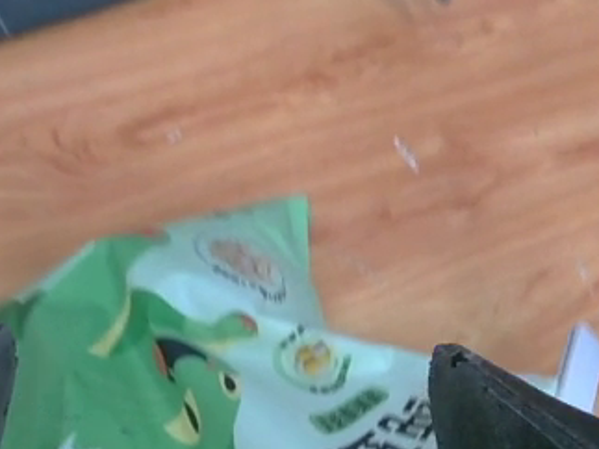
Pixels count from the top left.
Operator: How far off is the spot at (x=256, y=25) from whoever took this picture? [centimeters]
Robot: Roughly 49.4 cm from the viewpoint.
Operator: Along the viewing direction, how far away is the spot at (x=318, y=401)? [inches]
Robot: Maybe 12.0 in.
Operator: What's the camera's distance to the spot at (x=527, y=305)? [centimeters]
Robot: Somewhere near 48.4 cm.
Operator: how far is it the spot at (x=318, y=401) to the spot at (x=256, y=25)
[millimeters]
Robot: They're about 284 mm apart.
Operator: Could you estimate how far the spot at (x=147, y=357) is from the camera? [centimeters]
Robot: About 29.6 cm.
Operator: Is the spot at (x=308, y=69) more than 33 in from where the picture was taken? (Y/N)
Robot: N
